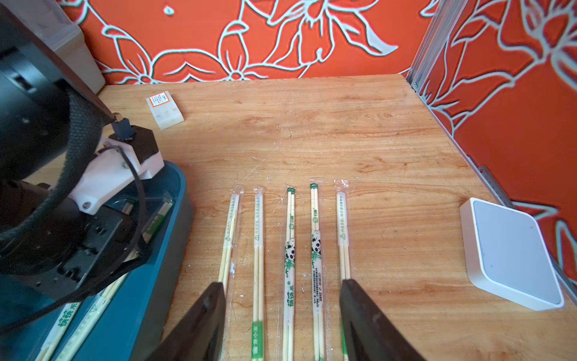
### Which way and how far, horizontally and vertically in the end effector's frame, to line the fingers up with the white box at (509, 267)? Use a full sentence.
To center the white box at (509, 267) on the tool axis, the gripper moves 24.3 cm to the right and 9.1 cm down.

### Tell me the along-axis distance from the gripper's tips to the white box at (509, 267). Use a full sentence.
Depth-wise, along the approach, the white box at (509, 267) lies in front of the fingers by 9.3 cm.

